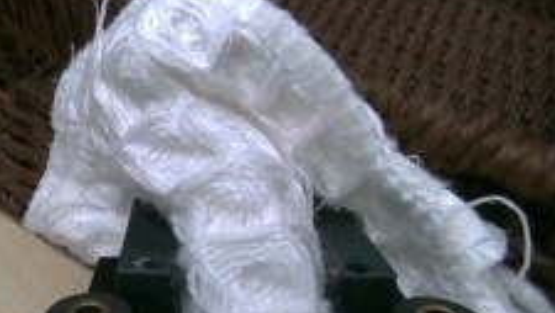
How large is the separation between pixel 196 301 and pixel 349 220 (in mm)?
30

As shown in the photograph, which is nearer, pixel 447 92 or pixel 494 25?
pixel 447 92

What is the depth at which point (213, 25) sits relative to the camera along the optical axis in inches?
3.21

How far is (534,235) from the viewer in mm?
104

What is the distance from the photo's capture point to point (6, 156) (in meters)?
0.184

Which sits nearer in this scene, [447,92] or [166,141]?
[166,141]

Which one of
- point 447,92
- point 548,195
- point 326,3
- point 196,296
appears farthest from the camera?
point 326,3

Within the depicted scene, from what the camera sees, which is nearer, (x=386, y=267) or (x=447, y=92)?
(x=386, y=267)

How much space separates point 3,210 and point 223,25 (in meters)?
0.169

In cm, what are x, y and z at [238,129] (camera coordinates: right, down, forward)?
(-0.7, -0.4, 8.6)

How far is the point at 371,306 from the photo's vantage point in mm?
76

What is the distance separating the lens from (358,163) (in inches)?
3.43

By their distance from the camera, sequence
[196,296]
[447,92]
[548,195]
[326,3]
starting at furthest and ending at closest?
[326,3] → [447,92] → [548,195] → [196,296]

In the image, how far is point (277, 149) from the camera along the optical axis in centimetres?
8.8

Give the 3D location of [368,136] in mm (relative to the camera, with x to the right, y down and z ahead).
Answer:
(13, -3, 85)

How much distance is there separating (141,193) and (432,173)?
46 mm

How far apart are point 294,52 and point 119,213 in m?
0.042

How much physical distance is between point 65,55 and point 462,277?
0.319ft

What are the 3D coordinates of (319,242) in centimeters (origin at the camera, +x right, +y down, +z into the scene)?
(0.6, 1.3, 8.4)

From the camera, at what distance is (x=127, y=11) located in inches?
3.37

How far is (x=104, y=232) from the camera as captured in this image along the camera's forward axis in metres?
0.097

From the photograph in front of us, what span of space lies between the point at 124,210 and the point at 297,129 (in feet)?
0.113

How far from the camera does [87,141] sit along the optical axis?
0.091 m
